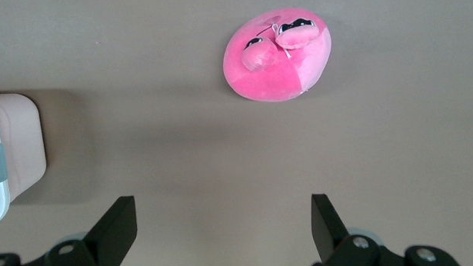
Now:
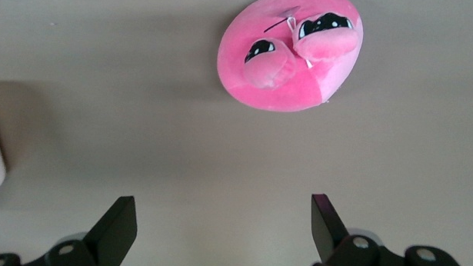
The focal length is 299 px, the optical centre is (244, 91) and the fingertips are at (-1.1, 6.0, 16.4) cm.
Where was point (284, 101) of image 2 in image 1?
[273, 86]
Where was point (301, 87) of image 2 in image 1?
[284, 74]
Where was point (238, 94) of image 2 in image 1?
[238, 85]
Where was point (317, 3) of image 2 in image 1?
[293, 15]
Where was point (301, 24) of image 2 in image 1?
[280, 26]
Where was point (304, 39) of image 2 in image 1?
[281, 34]
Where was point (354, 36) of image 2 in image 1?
[315, 29]
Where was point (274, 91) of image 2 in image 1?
[265, 77]
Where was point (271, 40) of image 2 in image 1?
[261, 37]
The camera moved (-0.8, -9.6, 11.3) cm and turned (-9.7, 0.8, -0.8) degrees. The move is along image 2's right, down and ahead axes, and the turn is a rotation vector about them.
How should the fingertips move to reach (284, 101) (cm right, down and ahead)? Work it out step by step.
Match in image 1: (273, 86)
Lens distortion: small
Without the rotation = (273, 86) rotated by (9.7, -0.8, 0.8) degrees = (270, 35)
Parallax in y = 35 - 101 = -66 px
Pixels from centre = 35 - 91 = -56 px
Depth = (focal length * move down - pixels from centre * move ahead) / parallax = (299 * (-9.6) - (-56) * 11.3) / (-66) = (-2870.4 - (-632.8)) / (-66) = -2237.6 / (-66) = 33.9 cm
Right of the camera = (x - centre x) * depth / focal length = (284 - 244) * 33.9 / 299 = 4.5 cm
Down from the camera = (y - centre y) * depth / focal length = (101 - 91) * 33.9 / 299 = 1.1 cm
Offset = (right, down, depth) - fingertips = (4.5, 1.1, 33.9) - (-1.1, 6.0, 16.4) = (5.6, -4.9, 17.5) cm
Between the fingers? no
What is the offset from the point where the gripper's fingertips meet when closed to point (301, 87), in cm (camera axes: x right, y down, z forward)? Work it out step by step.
Match in image 1: (284, 74)
Lens distortion: small
Without the rotation = (284, 74) rotated by (9.7, -0.8, 0.8) degrees = (281, 23)
Parallax in y = 23 - 87 = -64 px
Pixels from centre = 23 - 91 = -68 px
Depth = (focal length * move down - pixels from centre * move ahead) / parallax = (299 * (-9.6) - (-68) * 11.3) / (-64) = (-2870.4 - (-768.4)) / (-64) = -2102 / (-64) = 32.8 cm
Right of the camera = (x - centre x) * depth / focal length = (301 - 244) * 32.8 / 299 = 6.3 cm
Down from the camera = (y - centre y) * depth / focal length = (87 - 91) * 32.8 / 299 = -0.4 cm
Offset = (right, down, depth) - fingertips = (6.3, -0.4, 32.8) - (-1.1, 6.0, 16.4) = (7.4, -6.4, 16.4) cm
Between the fingers? no
